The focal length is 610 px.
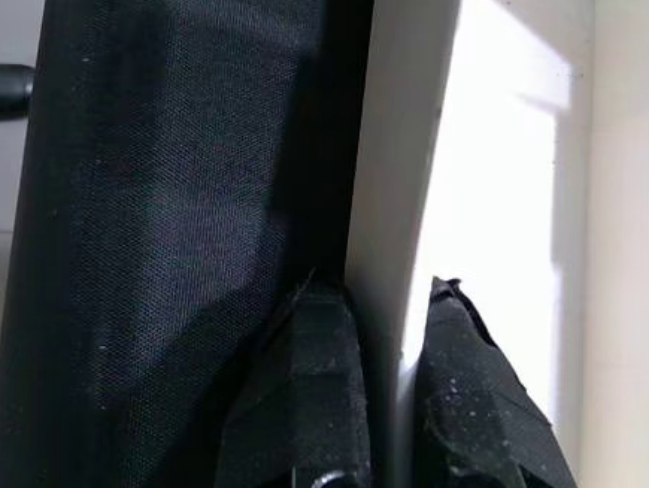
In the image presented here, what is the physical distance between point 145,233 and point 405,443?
0.052 metres

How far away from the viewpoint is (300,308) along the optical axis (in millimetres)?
84

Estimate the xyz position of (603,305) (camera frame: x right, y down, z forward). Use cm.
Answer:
(8.1, 1.8, 17.8)

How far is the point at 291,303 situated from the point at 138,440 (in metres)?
0.032

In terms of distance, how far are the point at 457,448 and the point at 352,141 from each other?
0.207ft

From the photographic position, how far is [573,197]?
0.599 ft

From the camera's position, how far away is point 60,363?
88 mm

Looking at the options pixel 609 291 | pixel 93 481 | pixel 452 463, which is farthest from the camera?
pixel 609 291

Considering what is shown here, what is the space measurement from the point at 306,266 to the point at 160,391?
0.103 feet

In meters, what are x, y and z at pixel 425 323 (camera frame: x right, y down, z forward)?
(0.013, 0.010, 0.077)

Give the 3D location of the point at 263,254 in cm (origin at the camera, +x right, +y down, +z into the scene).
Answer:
(-1.0, 0.2, 10.3)

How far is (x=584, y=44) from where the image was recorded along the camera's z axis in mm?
190

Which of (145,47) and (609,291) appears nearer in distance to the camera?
(145,47)

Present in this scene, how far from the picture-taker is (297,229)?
0.104m

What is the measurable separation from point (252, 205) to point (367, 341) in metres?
0.034

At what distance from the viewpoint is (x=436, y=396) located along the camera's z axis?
0.223 feet

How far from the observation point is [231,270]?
104 millimetres

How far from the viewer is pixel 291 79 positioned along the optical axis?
10.8 cm

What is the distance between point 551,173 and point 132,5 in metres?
0.128

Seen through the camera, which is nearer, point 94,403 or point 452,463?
point 452,463

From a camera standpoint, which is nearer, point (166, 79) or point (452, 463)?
point (452, 463)

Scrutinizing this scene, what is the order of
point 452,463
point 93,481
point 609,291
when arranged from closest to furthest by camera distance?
point 452,463 < point 93,481 < point 609,291

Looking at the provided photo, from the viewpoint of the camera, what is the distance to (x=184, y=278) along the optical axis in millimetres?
105
